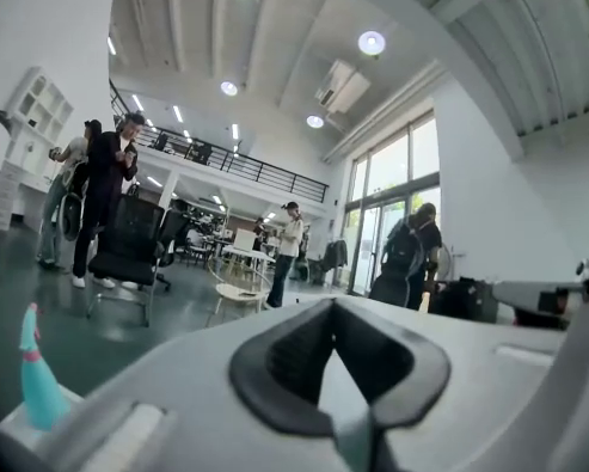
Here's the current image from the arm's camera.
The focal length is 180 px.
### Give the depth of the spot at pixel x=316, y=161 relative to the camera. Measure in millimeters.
About 6064 millimeters

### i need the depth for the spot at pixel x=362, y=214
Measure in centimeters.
About 453.8 centimeters

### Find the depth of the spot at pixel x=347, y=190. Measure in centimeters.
About 534.3 centimeters

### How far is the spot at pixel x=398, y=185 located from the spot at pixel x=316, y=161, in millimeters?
About 3442 millimeters

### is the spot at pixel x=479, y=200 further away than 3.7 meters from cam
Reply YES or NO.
NO

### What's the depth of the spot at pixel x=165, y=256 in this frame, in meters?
About 2.025 meters

